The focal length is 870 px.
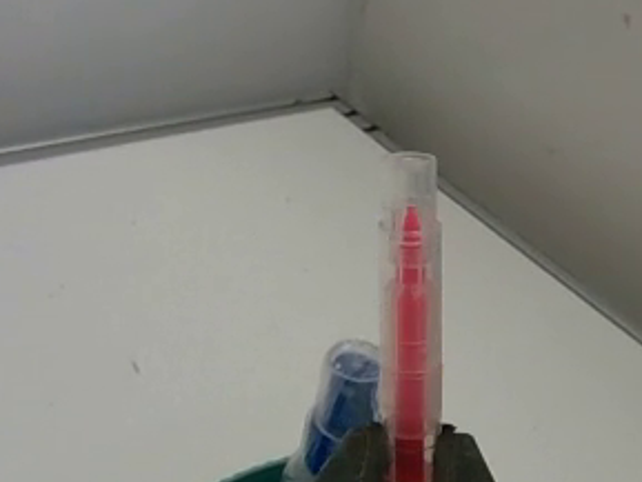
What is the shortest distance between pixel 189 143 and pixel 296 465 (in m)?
0.437

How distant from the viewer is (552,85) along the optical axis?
632mm

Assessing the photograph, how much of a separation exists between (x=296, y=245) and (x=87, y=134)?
0.700ft

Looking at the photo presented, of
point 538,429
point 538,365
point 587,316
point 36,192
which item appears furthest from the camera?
point 36,192

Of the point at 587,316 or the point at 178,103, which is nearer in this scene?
the point at 587,316

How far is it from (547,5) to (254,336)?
1.056ft

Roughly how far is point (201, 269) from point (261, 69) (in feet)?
0.923

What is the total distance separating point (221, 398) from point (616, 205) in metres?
0.320

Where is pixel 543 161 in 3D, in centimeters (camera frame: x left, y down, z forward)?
(-16.9, -6.1, 65.6)

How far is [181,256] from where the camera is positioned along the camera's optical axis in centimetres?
55.1

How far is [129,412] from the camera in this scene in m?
0.437

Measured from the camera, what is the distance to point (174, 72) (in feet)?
2.389

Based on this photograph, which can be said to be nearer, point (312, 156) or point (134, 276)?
point (134, 276)

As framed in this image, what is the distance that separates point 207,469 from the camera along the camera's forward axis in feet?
1.340

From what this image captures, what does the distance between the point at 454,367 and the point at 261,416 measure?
0.382 feet

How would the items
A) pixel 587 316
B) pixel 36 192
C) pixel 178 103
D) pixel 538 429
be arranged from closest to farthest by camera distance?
pixel 538 429 → pixel 587 316 → pixel 36 192 → pixel 178 103

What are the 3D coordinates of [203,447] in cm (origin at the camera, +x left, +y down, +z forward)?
(5.6, 9.9, 42.0)

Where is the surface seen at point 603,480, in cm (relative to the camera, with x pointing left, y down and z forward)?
(-14.4, 12.3, 42.3)

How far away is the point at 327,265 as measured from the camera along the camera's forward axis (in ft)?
1.832

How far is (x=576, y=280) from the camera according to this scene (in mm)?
613

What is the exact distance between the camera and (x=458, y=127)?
0.726 meters

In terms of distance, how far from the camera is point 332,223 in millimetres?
600

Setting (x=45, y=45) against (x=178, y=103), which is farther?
(x=178, y=103)
